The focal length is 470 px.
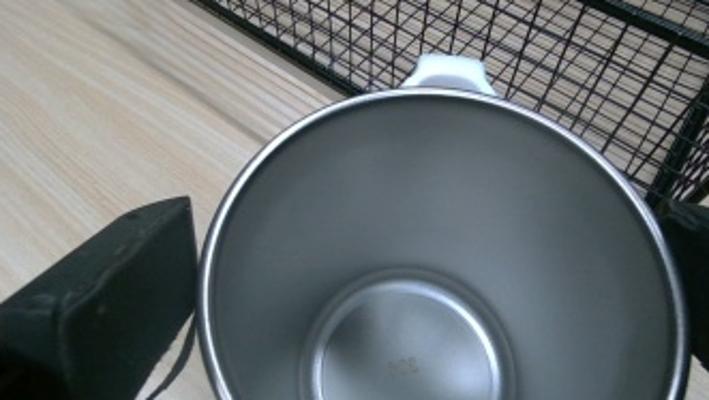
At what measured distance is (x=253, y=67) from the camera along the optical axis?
25.8cm

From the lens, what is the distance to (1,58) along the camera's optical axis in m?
0.267

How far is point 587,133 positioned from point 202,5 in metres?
0.236

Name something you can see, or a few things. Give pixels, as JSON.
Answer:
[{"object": "steel cup", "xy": [440, 287]}]

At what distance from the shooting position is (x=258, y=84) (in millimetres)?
250

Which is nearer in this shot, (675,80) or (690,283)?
(690,283)

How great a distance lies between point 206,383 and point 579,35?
0.261m

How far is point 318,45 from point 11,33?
18.2cm

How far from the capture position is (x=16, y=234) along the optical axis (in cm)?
20.6

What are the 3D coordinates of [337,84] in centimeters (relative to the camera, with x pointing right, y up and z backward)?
(-0.9, 6.1, -24.4)

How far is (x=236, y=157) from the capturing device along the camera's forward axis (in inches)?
8.82

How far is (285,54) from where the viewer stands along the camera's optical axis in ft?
0.854

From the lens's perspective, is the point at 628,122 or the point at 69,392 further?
the point at 628,122

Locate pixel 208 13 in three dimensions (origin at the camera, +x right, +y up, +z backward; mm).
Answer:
(-89, 114, -284)

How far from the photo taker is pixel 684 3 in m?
0.276

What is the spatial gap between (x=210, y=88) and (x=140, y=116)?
38 mm

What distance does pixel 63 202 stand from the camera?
214mm

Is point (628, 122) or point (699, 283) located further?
point (628, 122)
